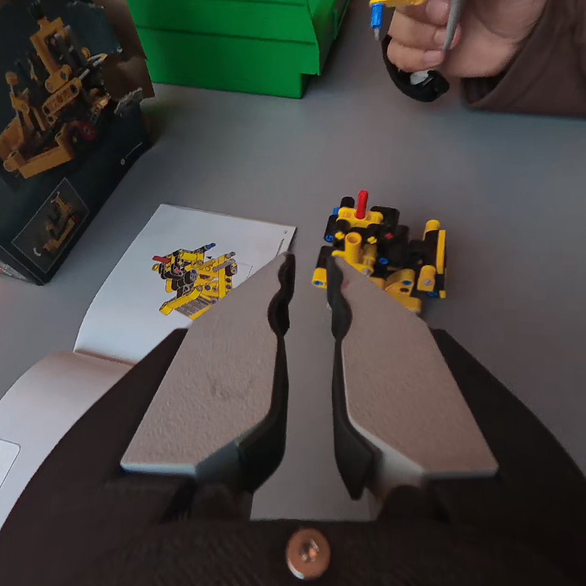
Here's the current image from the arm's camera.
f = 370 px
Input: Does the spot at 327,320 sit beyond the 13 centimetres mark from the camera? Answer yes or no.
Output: Yes.
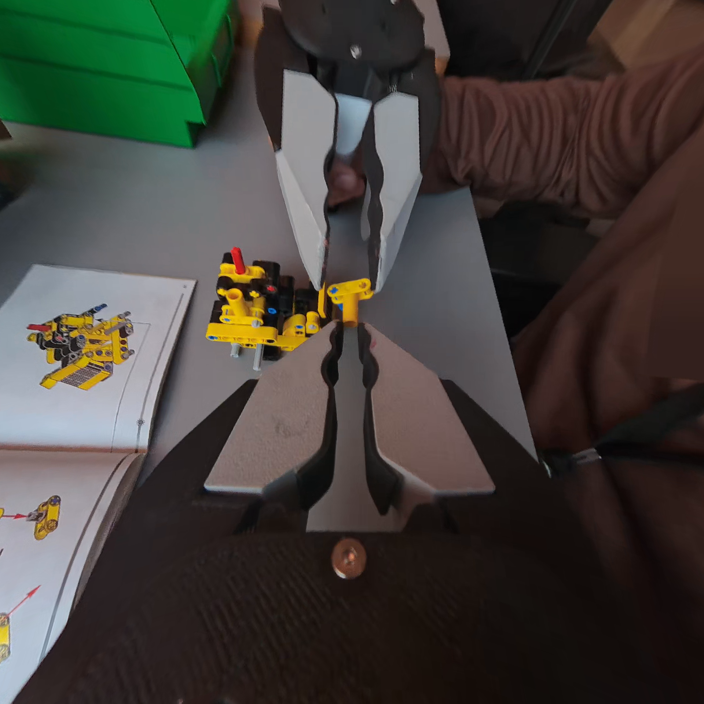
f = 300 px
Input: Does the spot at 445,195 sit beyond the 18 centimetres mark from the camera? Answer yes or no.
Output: Yes.
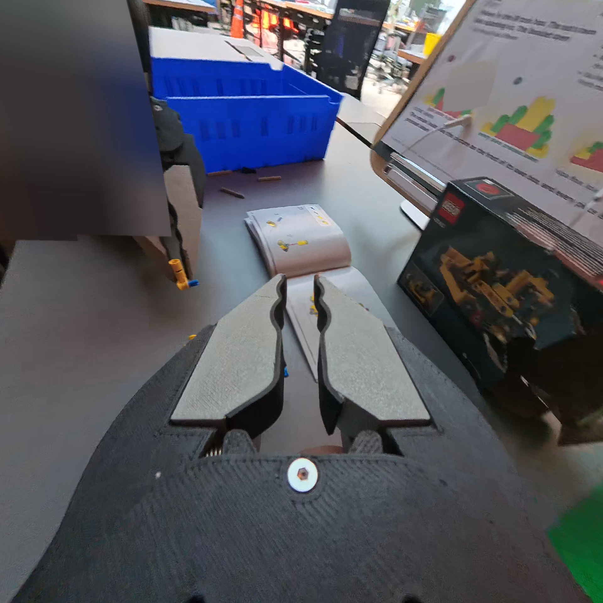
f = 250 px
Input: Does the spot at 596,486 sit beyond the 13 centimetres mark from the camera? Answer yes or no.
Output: Yes.
